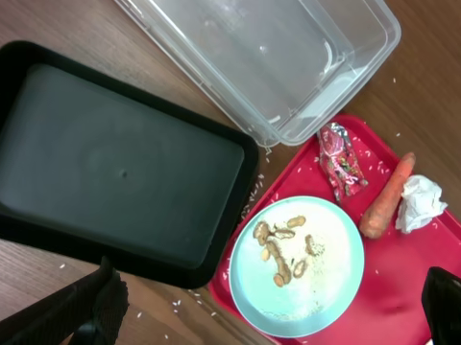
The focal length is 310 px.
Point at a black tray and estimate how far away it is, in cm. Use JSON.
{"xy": [110, 176], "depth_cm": 34.9}
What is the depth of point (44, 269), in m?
0.338
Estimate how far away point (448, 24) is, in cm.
47.3
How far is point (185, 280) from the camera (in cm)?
36.9
